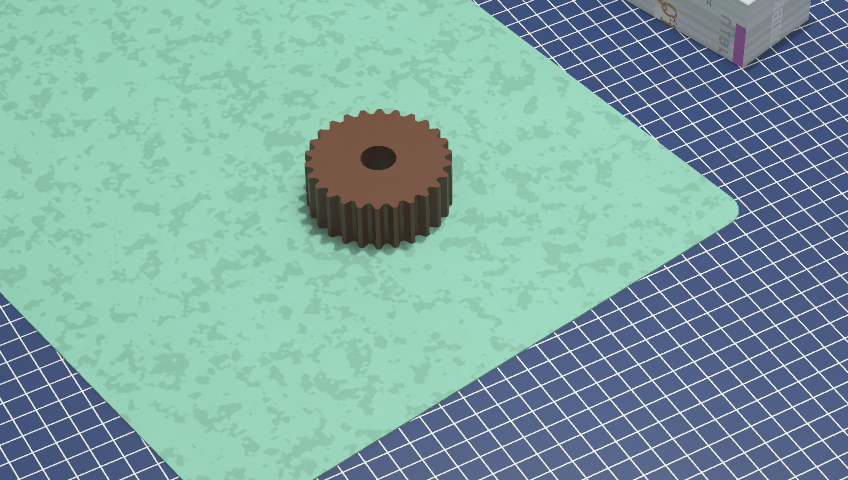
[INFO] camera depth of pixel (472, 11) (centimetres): 114.8
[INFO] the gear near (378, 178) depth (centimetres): 103.6
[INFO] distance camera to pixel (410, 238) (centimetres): 104.0
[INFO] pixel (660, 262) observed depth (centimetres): 103.2
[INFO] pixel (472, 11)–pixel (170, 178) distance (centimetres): 16.9
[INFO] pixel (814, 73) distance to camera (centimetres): 111.6
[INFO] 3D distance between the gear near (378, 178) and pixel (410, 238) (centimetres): 2.8
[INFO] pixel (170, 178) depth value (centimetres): 107.2
